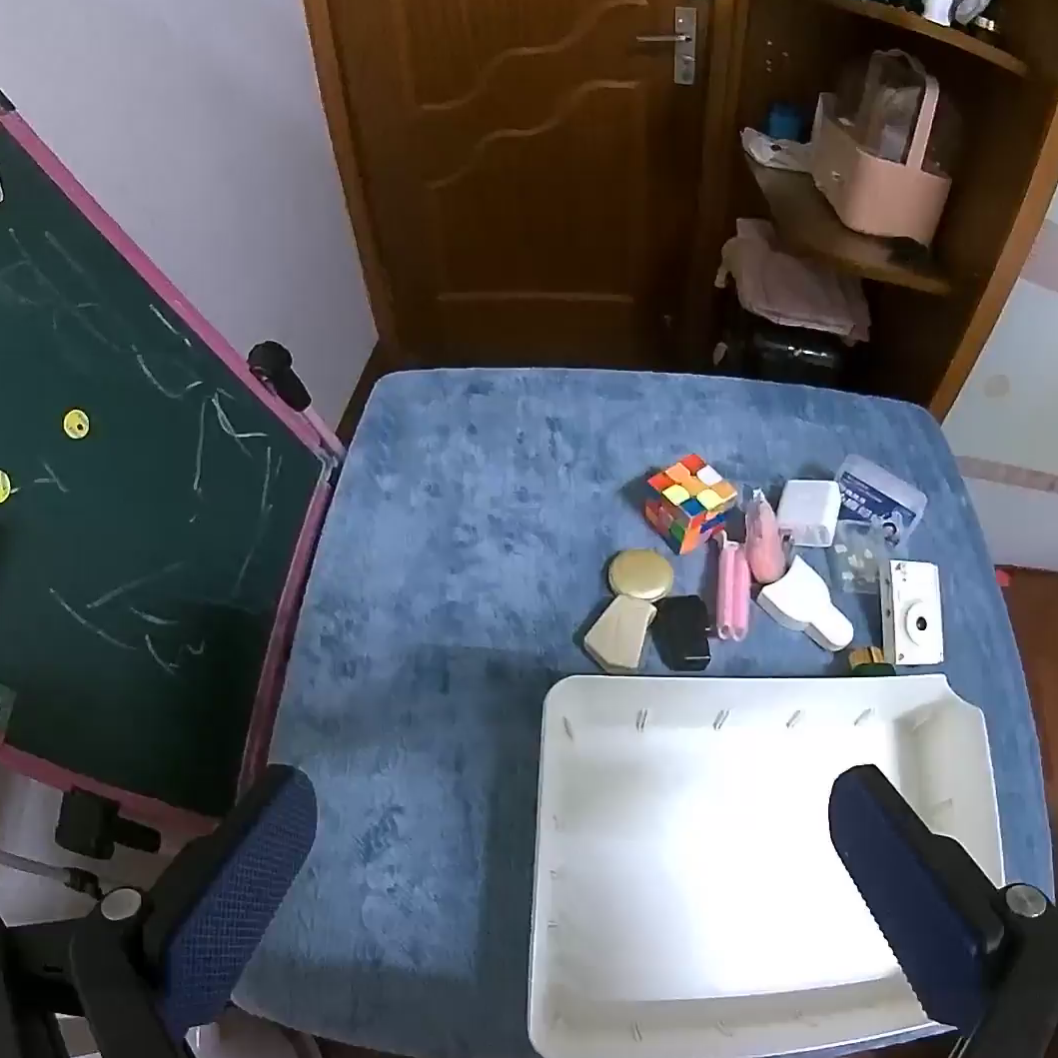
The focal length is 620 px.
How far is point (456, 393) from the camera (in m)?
0.621
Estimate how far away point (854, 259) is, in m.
0.742
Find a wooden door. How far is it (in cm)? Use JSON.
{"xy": [506, 128], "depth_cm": 104.6}
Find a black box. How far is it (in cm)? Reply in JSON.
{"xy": [682, 632], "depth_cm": 46.2}
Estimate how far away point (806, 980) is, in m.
0.345
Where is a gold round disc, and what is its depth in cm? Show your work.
Position in the image: (640, 574)
Opposite edges: (606, 574), (672, 574)
Size in pixels = 672 − 606 = 66 px
Physical size ≈ 5.4 cm
Distance from the camera = focal length × physical size ÷ size in pixels = 620 × 5.4 ÷ 66 = 50.7 cm
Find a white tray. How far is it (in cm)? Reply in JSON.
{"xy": [955, 757], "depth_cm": 37.4}
